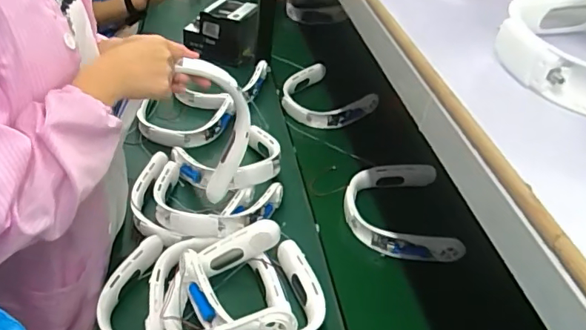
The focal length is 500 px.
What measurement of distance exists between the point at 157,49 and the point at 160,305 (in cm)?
39.8

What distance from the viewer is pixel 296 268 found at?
0.844 meters

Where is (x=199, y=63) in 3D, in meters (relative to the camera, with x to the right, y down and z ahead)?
(-0.134, -0.143, 0.688)

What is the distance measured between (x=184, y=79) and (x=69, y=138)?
8.55 inches

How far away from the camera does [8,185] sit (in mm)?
439

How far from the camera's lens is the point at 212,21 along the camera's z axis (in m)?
1.279

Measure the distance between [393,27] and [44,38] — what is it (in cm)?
39.1

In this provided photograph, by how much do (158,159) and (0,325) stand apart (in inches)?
27.29

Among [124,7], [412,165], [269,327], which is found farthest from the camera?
[124,7]

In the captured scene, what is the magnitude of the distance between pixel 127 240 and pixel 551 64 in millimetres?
676

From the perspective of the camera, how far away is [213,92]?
1.211 m

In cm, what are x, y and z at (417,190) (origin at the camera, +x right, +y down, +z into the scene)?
(25.1, 5.4, 107.6)

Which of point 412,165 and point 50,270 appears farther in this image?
point 412,165

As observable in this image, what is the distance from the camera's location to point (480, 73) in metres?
0.722

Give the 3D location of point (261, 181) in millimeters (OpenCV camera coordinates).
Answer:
(-64, 32, 961)

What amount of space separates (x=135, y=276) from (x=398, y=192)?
1.849 feet

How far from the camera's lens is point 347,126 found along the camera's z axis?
123.9cm

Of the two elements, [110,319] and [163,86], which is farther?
[110,319]

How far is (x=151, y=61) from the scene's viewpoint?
0.573 m

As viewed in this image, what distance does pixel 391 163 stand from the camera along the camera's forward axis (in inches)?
43.48

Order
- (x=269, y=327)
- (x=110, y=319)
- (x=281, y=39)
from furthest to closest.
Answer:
1. (x=281, y=39)
2. (x=110, y=319)
3. (x=269, y=327)

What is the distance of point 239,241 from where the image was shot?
2.694 feet

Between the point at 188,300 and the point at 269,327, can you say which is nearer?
the point at 269,327
